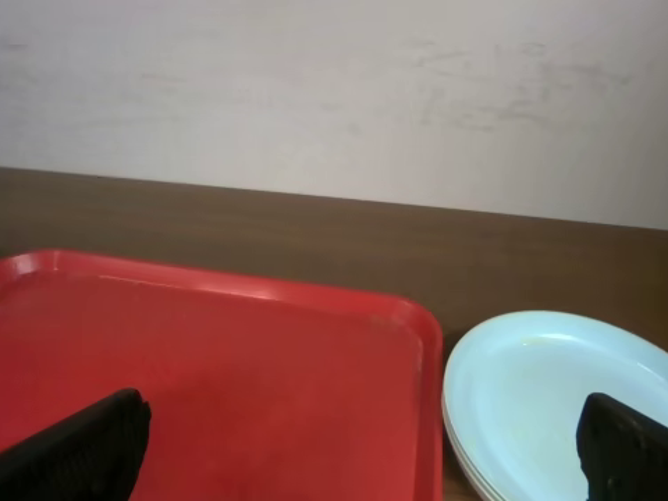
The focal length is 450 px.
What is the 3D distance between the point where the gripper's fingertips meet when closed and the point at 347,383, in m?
0.243

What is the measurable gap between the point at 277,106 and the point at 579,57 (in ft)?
1.205

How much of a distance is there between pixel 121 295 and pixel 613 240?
1.843 feet

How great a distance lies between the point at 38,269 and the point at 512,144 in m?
0.544

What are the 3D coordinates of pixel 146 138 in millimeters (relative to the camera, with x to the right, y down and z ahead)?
(-260, -157, 644)

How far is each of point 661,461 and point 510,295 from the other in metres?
0.390

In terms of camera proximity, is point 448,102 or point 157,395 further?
point 448,102

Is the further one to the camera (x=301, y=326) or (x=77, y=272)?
(x=77, y=272)

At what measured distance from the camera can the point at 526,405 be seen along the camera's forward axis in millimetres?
304

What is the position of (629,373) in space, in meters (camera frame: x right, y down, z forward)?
(0.224, 0.093, 0.326)

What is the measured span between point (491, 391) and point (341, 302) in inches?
5.86

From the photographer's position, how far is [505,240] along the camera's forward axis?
0.540m

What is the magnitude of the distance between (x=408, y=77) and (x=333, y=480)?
454mm

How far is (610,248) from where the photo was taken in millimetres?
529

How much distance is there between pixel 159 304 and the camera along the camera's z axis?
408mm

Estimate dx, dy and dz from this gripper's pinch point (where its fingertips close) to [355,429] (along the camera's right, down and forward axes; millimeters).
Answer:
(9, 82, 199)

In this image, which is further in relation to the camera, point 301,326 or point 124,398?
point 301,326

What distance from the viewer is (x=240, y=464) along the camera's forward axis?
270 millimetres

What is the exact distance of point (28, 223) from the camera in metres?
0.542

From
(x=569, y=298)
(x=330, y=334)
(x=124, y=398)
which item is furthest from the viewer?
(x=569, y=298)

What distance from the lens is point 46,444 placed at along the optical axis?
0.232ft

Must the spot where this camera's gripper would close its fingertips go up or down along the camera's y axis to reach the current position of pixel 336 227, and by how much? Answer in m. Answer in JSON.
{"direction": "up", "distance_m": 0.063}

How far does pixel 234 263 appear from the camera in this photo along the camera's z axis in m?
0.476

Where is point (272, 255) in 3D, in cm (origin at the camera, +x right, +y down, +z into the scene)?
(-6.6, 0.5, 49.3)

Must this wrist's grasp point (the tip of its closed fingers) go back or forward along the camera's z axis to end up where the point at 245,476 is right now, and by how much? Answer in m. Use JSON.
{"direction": "forward", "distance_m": 0.169}

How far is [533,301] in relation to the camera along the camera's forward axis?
430 millimetres

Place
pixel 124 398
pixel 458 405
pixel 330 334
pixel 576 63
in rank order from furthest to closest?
1. pixel 576 63
2. pixel 330 334
3. pixel 458 405
4. pixel 124 398
